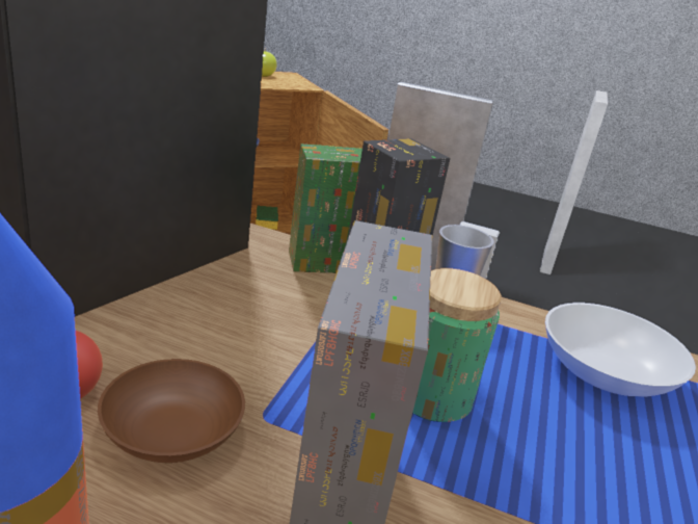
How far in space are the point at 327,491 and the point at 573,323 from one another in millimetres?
484

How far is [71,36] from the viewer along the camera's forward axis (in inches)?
21.67

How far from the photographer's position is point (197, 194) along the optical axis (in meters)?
0.760

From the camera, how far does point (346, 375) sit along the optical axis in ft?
1.168

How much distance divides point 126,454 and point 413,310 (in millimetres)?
296

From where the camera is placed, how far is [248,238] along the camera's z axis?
0.877 meters

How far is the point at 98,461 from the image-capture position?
19.69 inches

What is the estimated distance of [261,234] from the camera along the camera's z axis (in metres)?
0.931

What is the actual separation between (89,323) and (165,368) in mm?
146

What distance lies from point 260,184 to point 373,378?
172.2 cm

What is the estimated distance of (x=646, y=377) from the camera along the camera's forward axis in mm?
725

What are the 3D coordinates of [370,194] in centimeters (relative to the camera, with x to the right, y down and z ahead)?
(2.5, -7.8, 71.9)

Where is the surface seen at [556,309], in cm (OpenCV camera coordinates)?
(25.2, 5.7, 75.9)

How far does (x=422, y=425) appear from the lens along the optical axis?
1.969 ft

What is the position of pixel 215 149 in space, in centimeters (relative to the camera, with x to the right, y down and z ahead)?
(-16.6, -14.0, 75.5)

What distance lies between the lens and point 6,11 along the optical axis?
49.8 centimetres

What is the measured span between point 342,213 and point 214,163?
17.8 cm

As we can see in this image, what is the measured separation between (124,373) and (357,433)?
10.86 inches
